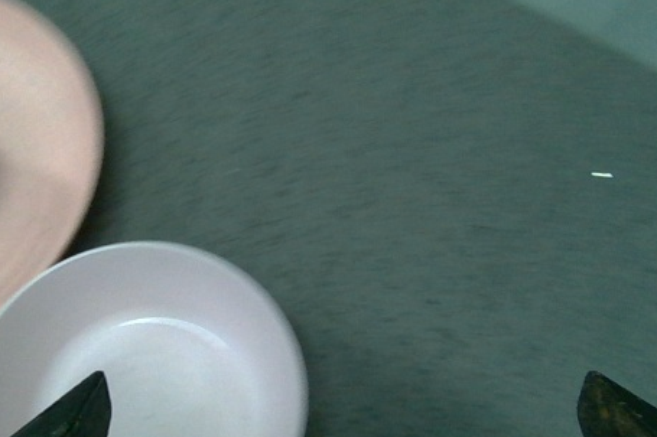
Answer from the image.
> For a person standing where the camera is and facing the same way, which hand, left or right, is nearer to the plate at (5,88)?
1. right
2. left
2
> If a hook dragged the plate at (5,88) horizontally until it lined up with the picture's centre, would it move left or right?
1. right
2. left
1
